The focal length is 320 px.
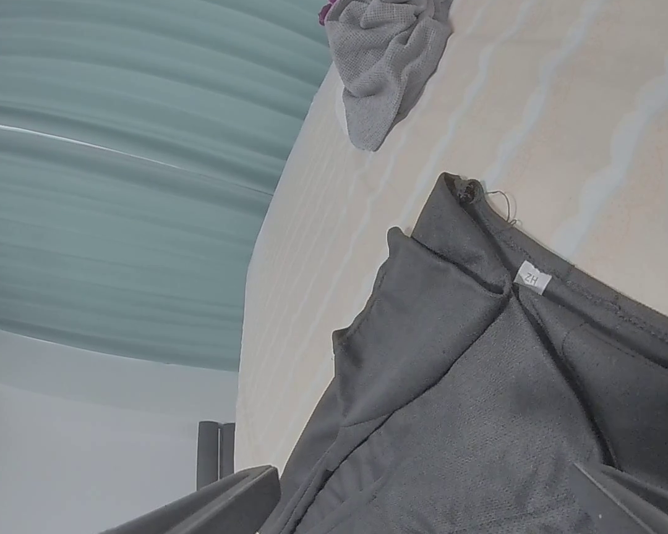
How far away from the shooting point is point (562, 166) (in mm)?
138

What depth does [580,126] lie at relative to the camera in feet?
0.429

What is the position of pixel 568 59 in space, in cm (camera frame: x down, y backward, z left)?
(-13.4, -14.4, -13.2)

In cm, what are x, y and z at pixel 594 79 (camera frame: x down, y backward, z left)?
(-11.0, -12.6, -13.2)

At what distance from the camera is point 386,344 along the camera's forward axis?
0.784 ft

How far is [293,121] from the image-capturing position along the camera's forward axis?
1.514 metres

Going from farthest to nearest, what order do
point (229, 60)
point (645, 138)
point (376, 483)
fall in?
point (229, 60) → point (376, 483) → point (645, 138)

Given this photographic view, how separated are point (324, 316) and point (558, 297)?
0.314 meters

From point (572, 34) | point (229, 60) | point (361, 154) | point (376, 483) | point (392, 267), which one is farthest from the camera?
point (229, 60)

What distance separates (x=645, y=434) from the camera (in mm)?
65

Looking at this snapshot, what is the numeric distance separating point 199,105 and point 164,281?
3.680 ft

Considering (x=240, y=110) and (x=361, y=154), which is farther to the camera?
(x=240, y=110)

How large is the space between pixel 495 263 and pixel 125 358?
291.5cm

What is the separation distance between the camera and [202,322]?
231.4 centimetres

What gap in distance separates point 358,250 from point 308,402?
8.04 inches

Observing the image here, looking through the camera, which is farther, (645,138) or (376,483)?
(376,483)

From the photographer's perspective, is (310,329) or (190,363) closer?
(310,329)

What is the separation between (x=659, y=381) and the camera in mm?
68

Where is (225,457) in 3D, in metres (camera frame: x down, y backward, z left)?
(1.328, -2.087, 0.849)

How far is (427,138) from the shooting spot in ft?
0.917

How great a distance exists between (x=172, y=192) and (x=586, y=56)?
1.870 meters

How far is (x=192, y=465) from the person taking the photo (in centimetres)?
203.1

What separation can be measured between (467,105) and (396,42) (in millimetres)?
128
